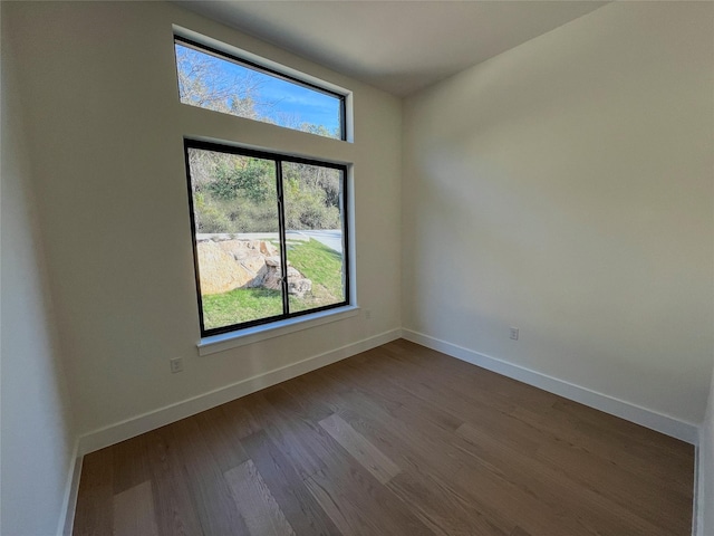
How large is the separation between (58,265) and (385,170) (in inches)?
111

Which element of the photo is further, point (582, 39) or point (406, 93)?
point (406, 93)

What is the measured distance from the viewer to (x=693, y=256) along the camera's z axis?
1.74 metres

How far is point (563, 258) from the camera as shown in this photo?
2234mm

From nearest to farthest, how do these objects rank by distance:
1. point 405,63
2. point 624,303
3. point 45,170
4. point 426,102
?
point 45,170
point 624,303
point 405,63
point 426,102

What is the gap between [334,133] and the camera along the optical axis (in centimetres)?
285

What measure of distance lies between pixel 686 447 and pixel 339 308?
2689mm

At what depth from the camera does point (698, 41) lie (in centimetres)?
164

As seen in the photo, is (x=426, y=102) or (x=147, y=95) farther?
(x=426, y=102)

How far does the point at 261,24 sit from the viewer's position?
6.68 feet

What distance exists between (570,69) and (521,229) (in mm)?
1201

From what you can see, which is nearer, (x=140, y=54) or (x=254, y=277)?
(x=140, y=54)

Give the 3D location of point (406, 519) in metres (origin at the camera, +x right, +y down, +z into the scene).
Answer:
(0.24, 1.20, 1.34)

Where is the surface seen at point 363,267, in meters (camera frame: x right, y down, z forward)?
(0.07, -0.01, 3.14)

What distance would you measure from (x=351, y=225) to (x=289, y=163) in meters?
0.88

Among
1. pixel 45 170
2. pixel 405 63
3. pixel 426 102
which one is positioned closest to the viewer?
pixel 45 170

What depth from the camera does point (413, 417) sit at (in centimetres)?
209

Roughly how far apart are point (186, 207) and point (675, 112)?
321 cm

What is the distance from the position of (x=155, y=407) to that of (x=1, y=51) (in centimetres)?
206

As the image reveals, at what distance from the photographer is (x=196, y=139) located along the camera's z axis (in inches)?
80.1

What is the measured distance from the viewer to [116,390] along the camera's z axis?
1818mm

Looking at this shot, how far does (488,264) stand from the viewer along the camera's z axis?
8.84 ft

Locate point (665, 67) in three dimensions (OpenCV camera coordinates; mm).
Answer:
(1909, -1239, 1743)
